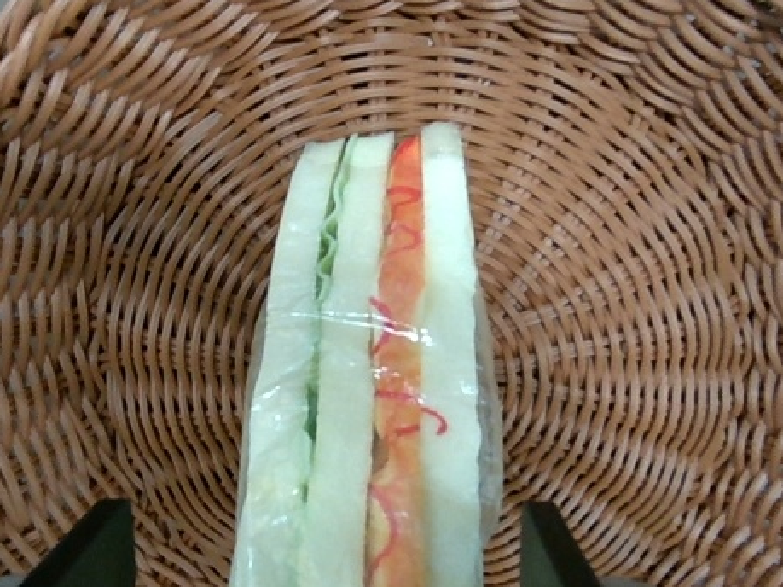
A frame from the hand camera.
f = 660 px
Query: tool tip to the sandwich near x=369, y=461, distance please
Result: 1.4in
